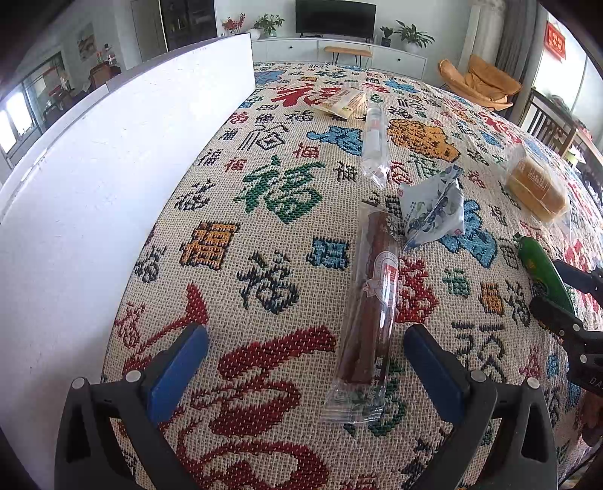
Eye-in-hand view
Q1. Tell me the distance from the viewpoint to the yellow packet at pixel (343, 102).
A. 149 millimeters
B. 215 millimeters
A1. B.

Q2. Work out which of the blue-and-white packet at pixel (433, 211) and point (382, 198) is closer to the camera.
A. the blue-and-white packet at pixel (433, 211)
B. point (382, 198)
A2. A.

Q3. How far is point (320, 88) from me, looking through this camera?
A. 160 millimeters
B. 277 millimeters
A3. B.

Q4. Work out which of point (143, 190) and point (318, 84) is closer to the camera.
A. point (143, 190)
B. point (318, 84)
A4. A.

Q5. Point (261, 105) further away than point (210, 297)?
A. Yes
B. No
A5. A.

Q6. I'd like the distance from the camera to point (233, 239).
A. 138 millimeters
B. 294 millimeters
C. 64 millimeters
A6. A.

